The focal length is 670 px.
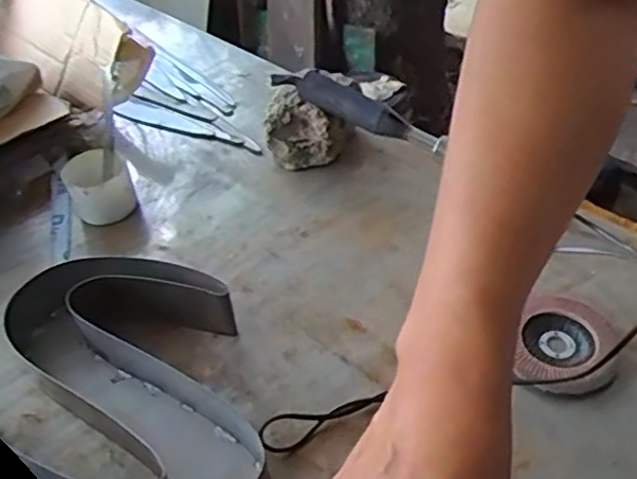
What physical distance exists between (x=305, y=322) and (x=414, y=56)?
1364 mm

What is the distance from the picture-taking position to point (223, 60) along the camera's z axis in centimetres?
90.4

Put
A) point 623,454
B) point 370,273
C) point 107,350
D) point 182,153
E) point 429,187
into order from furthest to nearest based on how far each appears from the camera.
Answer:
point 182,153 → point 429,187 → point 370,273 → point 107,350 → point 623,454

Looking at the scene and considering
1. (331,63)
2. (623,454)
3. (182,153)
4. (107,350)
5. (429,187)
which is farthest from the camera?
(331,63)

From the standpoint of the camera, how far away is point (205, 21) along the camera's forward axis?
1734 millimetres

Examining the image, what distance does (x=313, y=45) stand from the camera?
164.1cm

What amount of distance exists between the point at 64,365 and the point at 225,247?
183 mm

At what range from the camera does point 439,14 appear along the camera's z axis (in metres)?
1.839

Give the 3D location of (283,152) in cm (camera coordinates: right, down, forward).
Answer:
(-3.9, -9.5, 73.4)

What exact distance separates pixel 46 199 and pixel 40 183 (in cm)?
2.5

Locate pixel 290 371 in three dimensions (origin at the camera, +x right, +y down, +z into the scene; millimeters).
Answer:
(-23, 108, 551)

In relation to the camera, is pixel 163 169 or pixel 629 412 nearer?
pixel 629 412

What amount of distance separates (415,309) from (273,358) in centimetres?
24.1

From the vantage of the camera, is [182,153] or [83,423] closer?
[83,423]

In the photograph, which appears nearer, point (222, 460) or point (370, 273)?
point (222, 460)

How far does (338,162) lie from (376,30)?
1036 mm

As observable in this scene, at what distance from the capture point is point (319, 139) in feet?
2.385

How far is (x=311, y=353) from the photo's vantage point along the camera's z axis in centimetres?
56.3

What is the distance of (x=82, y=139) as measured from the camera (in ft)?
2.627

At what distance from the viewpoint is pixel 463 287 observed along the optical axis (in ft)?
1.061

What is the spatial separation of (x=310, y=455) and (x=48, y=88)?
24.97 inches

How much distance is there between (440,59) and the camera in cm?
192.4

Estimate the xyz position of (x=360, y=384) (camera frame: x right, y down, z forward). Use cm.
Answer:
(3.3, 11.6, 53.7)
